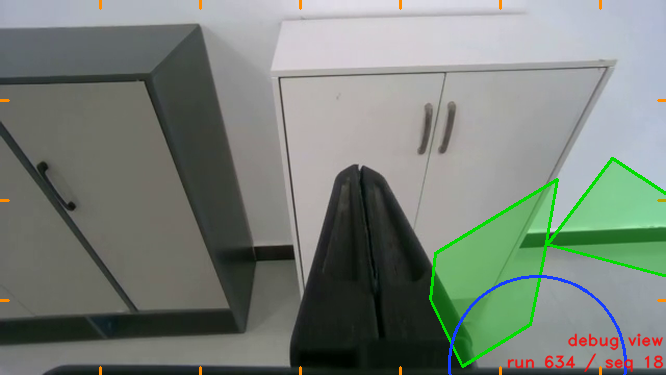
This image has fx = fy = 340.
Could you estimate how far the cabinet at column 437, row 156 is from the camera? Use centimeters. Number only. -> 58.3
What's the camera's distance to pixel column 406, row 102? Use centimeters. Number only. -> 51.5
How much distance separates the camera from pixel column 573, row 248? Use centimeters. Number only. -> 115.0
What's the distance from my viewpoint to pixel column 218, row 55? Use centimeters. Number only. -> 72.1
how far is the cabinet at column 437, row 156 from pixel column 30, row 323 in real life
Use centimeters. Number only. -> 109.3
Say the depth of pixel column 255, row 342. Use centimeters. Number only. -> 95.7
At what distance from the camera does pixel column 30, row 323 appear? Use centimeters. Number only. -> 90.3
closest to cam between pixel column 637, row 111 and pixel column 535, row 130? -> pixel column 535, row 130
